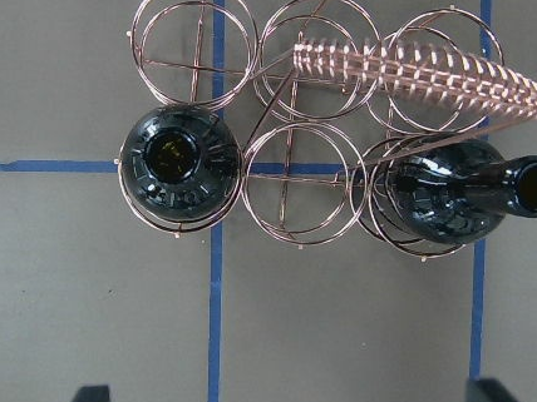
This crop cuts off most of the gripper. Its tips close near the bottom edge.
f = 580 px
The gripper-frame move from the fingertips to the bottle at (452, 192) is 0.110 meters right, 0.035 meters up and 0.179 meters forward.
